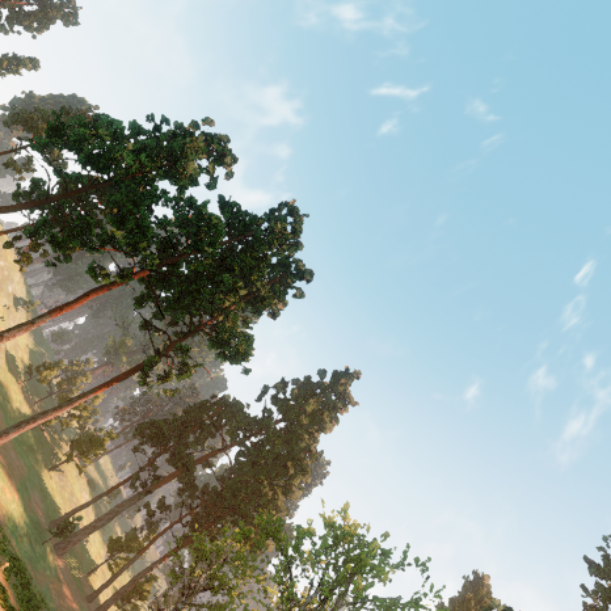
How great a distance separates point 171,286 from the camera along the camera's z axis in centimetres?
4027

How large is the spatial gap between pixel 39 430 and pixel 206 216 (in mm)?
43378

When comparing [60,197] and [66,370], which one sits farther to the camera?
[66,370]

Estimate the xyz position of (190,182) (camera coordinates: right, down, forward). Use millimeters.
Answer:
(-11260, -11967, 42138)

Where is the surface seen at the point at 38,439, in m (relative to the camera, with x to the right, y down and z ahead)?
(-34.75, 17.59, 54.65)

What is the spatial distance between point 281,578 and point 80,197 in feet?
142

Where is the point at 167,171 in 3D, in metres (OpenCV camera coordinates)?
(-13.16, -12.72, 40.93)

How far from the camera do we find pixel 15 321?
69.2 meters

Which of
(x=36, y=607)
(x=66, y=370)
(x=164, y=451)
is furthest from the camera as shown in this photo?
(x=66, y=370)

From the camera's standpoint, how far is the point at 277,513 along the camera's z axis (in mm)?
49952

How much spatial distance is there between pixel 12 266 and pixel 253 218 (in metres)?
54.0

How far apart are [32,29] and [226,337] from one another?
60.3 metres

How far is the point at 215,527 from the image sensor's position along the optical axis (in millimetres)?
51840

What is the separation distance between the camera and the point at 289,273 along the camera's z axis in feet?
164

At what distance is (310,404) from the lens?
56.1 metres

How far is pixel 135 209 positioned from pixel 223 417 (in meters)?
33.0

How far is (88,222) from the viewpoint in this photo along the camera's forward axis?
1221 inches

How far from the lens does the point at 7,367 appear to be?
56.7 meters

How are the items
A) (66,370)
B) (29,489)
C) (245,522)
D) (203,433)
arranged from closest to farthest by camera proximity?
(29,489) → (245,522) → (203,433) → (66,370)

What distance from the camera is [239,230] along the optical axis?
4333 centimetres

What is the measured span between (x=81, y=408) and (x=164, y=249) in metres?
34.5

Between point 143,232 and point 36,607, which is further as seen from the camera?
point 143,232

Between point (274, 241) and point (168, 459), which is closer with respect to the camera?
point (274, 241)
